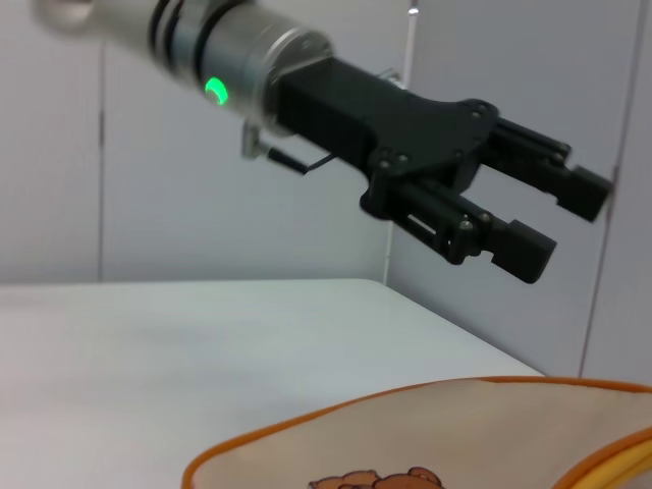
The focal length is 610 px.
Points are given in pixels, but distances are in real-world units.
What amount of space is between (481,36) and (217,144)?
14.22 inches

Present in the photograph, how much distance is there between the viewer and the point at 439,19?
835 mm

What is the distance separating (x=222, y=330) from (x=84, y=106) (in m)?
0.34

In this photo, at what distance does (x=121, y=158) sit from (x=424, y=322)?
42.7 centimetres

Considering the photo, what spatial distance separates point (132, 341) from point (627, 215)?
1.517ft

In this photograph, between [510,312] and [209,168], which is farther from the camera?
[209,168]

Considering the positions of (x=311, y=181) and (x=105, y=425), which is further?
(x=311, y=181)

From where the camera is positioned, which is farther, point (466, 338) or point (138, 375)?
point (466, 338)

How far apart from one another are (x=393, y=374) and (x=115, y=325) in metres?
0.28

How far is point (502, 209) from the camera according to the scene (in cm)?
71.4

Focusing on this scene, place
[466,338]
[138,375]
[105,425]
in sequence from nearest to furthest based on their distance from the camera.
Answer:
1. [105,425]
2. [138,375]
3. [466,338]

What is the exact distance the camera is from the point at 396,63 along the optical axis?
900 millimetres

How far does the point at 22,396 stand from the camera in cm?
44.8

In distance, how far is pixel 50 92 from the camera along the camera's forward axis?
0.73 meters

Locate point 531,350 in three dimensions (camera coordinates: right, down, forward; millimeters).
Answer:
(210, 111, 657)

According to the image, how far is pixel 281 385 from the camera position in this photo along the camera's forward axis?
51.9 centimetres

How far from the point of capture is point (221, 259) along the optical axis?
863 mm

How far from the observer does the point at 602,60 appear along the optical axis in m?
0.58

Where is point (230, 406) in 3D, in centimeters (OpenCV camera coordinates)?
(-7.8, 12.2, 47.0)

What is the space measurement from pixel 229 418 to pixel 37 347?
8.04 inches

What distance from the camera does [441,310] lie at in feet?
2.65

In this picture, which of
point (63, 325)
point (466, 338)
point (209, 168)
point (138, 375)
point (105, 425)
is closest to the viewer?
point (105, 425)

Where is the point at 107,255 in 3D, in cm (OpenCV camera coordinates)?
(-29.0, 1.2, 79.9)
